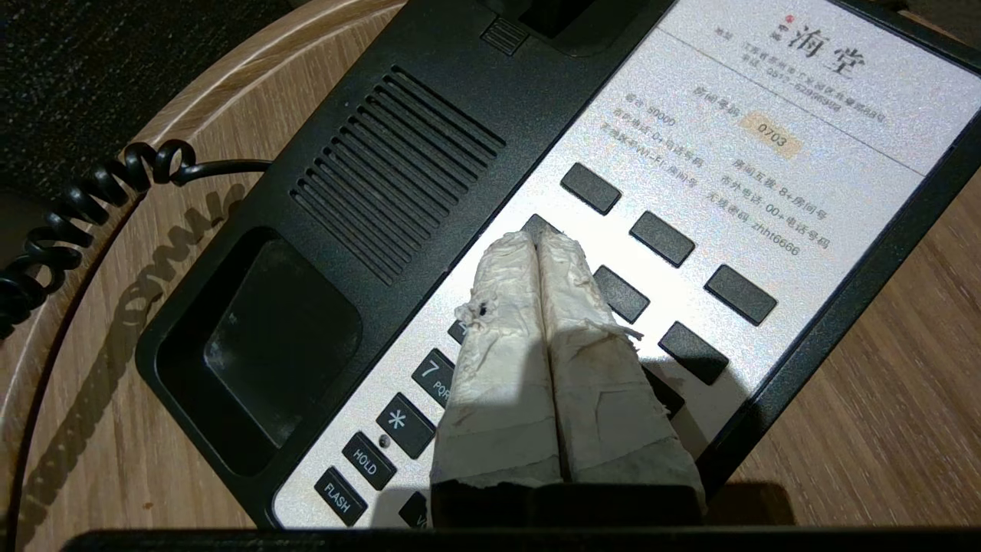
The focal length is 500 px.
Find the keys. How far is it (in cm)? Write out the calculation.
Pixel: (663, 237)
Edges: (638, 220), (688, 257)
Size in pixels = sqrt((688 - 638)^2 + (257 - 220)^2) = 62 px
Real size ≈ 1.5 cm
Distance from the camera = focal length * real size / size in pixels = 500 * 1.5 / 62 = 12.1 cm
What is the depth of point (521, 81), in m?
0.142
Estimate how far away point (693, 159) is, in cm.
12.6
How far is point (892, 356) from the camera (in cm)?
15.0
